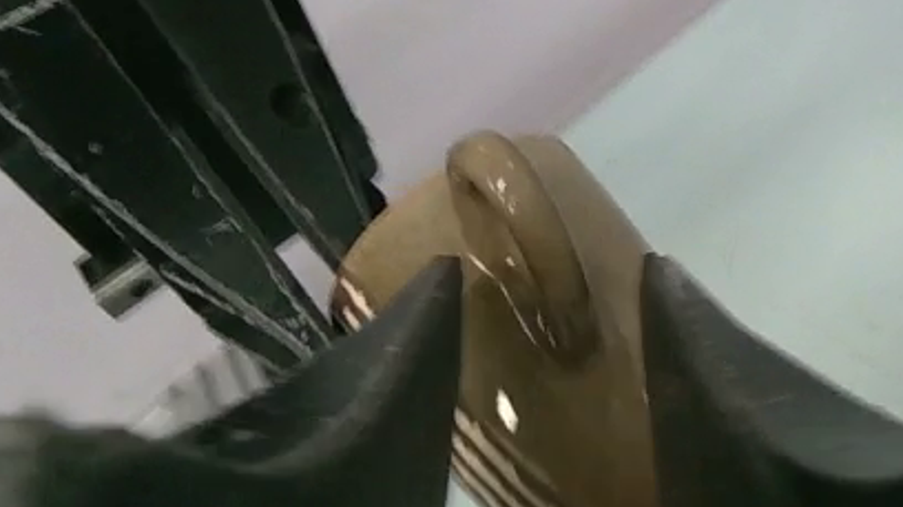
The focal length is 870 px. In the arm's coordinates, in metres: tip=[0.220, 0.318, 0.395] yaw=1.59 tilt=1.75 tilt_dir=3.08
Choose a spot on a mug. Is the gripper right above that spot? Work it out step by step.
Mug: pixel (552, 450)
Going straight down, the gripper lands at: (553, 279)
Gap right in the image ≈ -0.010 m
Gap up in the image ≈ -0.018 m
Image right, in the arm's axes = (cos(yaw), sin(yaw)) = (cos(1.59), sin(1.59)) = (-0.019, 1.000)
Image up, in the arm's axes = (-sin(yaw), cos(yaw)) = (-1.000, -0.019)
Move = gap right × image right + gap up × image up = -0.010 × (-0.019, 1.000) + (-0.018) × (-1.000, -0.019) = (0.018, -0.010) m
Target = tip + move = (0.220, 0.318) + (0.018, -0.010) = (0.238, 0.308) m
Length of the move = √(0.018² + (-0.010)²) = 0.021 m
Lined up (within 0.02 m)? 0.021 ≥ 0.02, so no
